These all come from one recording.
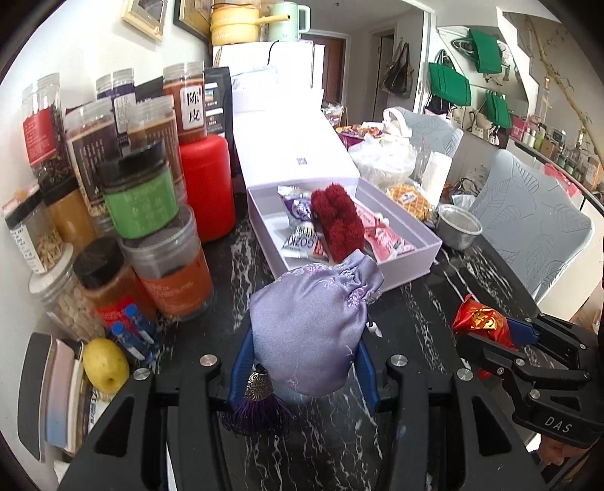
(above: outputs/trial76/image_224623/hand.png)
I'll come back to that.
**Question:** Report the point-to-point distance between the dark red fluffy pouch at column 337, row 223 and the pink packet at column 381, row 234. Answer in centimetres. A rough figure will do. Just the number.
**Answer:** 8

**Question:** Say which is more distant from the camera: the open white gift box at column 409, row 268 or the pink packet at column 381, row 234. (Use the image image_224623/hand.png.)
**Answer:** pink packet

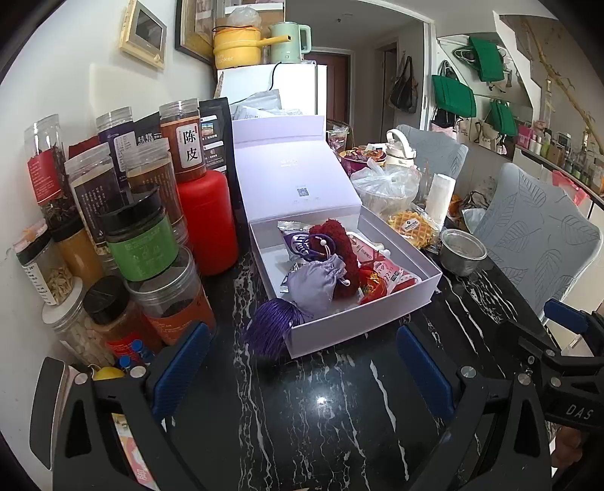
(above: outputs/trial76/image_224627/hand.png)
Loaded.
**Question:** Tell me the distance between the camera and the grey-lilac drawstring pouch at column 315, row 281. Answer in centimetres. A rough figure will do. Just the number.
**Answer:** 26

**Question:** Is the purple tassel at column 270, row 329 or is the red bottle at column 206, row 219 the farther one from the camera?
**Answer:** red bottle

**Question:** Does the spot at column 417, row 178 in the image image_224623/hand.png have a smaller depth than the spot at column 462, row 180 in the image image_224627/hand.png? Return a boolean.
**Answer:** true

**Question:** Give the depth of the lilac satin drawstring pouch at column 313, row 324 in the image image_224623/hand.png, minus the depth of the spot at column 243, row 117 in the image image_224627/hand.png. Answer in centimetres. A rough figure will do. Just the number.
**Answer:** -46

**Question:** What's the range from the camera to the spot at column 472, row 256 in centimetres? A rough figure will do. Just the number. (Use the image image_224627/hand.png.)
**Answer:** 35

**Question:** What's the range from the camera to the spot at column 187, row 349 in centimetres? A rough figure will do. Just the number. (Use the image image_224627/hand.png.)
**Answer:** 8

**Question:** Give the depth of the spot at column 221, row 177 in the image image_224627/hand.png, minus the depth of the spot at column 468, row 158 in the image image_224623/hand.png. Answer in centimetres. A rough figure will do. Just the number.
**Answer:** -141

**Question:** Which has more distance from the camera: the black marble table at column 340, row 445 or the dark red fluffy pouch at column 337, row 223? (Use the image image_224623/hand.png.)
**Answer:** dark red fluffy pouch

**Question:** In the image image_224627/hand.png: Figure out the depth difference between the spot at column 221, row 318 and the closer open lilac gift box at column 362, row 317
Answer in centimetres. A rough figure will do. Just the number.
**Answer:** 4

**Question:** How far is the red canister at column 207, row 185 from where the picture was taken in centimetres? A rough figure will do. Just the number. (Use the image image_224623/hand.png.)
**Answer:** 29

